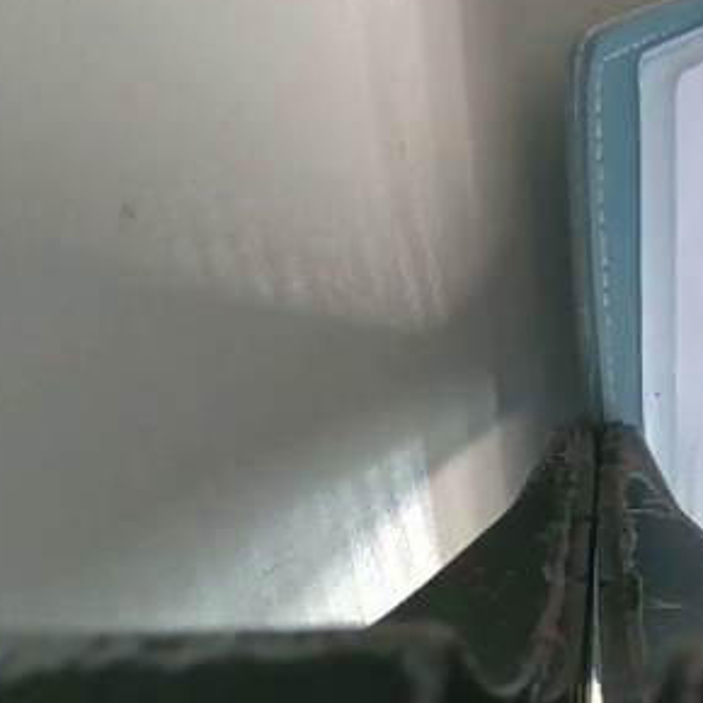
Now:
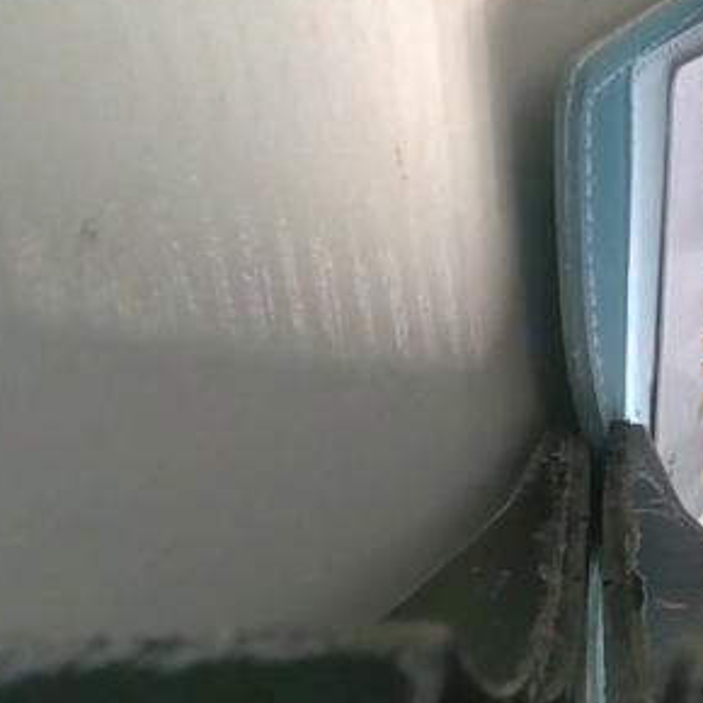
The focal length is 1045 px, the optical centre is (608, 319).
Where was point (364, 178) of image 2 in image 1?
[370, 170]
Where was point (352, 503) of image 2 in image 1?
[369, 436]
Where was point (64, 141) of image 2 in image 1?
[106, 145]
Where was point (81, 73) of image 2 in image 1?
[118, 95]
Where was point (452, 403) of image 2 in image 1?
[465, 360]
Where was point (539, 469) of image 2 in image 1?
on the gripper
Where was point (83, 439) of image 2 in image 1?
[127, 366]
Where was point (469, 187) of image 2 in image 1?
[475, 178]
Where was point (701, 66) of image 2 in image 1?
out of view
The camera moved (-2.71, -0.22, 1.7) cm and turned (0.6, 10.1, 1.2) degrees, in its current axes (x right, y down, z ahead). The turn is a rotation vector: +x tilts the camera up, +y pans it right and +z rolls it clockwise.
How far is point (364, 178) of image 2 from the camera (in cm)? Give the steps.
In image 1: (370, 170)
Lens distortion: small
Without the rotation = (370, 170) rotated by (-0.6, -10.1, -1.2) degrees = (163, 180)
Disparity in x = 163 - 364 = -201 px
Pixels from centre = 163 - 608 = -445 px
Depth = (focal length * move right - pixels from centre * move ahead) / disparity = (1045 * (-2.71) - (-445) * 1.7) / (-201) = (-2831.95 - (-756.5)) / (-201) = -2075.45 / (-201) = 10.3 cm
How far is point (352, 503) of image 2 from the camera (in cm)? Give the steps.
In image 1: (369, 436)
Lens distortion: small
Without the rotation = (369, 436) rotated by (-0.6, -10.1, -1.2) degrees = (167, 462)
Disparity in x = 167 - 352 = -185 px
Pixels from centre = 167 - 608 = -441 px
Depth = (focal length * move right - pixels from centre * move ahead) / disparity = (1045 * (-2.71) - (-441) * 1.7) / (-185) = (-2831.95 - (-749.7)) / (-185) = -2082.25 / (-185) = 11.3 cm
